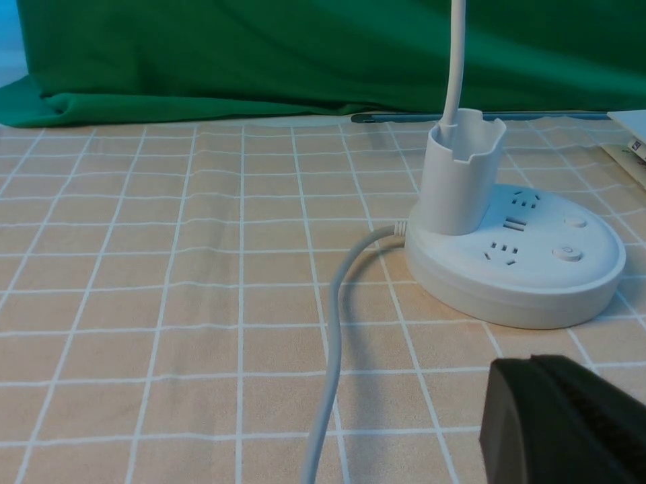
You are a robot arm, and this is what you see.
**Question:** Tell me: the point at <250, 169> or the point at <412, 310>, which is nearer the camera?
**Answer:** The point at <412, 310>

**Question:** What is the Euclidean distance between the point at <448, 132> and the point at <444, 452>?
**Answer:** ~18.5 centimetres

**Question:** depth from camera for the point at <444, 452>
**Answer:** ~29.0 centimetres

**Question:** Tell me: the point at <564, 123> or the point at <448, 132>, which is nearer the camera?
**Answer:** The point at <448, 132>

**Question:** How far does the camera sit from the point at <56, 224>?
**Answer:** ~43.7 centimetres

